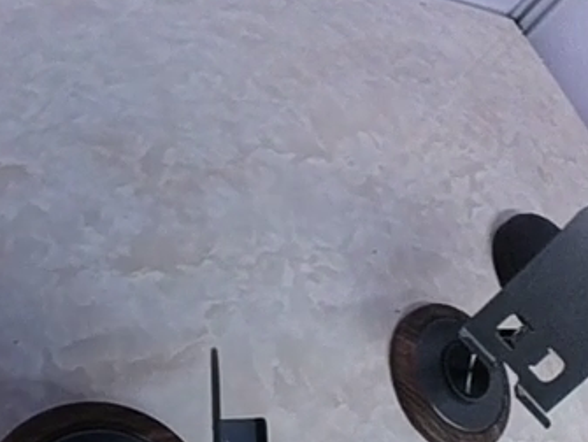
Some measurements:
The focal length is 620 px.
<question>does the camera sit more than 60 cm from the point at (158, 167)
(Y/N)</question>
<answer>N</answer>
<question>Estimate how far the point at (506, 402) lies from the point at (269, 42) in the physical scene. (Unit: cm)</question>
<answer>29.2</answer>
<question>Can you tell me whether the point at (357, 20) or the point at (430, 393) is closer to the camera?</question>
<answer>point at (430, 393)</answer>
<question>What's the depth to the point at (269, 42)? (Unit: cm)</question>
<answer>43.8</answer>
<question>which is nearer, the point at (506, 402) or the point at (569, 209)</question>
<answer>point at (506, 402)</answer>
